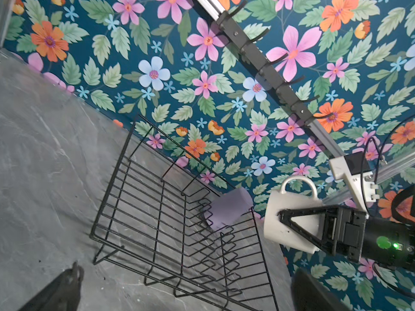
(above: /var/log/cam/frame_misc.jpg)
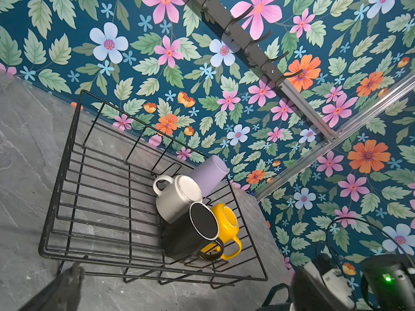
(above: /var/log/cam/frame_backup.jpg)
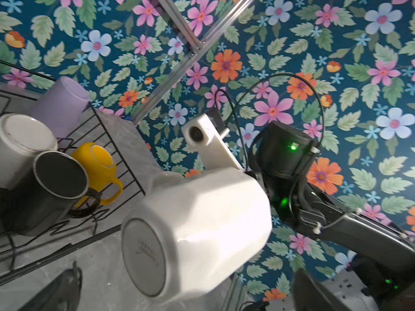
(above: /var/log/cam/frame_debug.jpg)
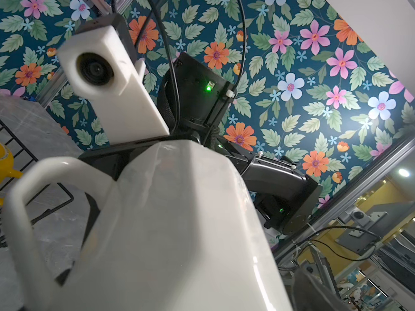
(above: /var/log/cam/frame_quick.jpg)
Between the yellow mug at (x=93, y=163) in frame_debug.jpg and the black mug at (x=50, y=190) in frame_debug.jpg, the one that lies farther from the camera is the yellow mug.
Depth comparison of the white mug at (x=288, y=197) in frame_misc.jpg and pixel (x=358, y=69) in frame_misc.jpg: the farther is pixel (x=358, y=69) in frame_misc.jpg.
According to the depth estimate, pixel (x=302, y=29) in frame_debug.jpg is 0.782m from the camera.
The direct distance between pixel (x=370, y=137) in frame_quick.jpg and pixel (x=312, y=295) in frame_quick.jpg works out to 0.895m.
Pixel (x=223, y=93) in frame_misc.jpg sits 0.652m from the camera.
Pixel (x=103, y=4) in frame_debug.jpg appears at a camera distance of 0.514m.
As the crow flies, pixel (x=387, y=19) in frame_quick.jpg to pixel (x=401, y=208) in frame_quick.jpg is 0.581m.
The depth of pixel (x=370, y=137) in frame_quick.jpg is 0.807m.
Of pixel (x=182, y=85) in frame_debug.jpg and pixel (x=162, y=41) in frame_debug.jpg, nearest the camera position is pixel (x=162, y=41) in frame_debug.jpg.
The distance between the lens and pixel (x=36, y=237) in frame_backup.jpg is 0.310m.
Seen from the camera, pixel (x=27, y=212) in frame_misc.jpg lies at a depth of 0.332m.
